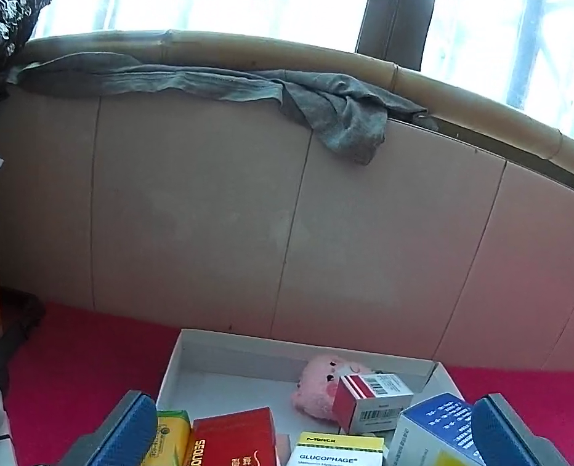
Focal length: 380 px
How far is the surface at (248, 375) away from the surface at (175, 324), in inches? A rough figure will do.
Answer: About 4 in apart.
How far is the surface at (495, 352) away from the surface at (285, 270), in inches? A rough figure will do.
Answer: About 11 in apart.
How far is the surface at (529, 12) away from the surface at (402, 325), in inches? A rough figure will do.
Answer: About 21 in apart.
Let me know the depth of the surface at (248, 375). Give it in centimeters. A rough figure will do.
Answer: I'd estimate 32 cm.
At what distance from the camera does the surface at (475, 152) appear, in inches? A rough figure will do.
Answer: Depth: 13 in.
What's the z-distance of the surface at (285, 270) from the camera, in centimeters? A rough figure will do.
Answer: Depth: 37 cm.
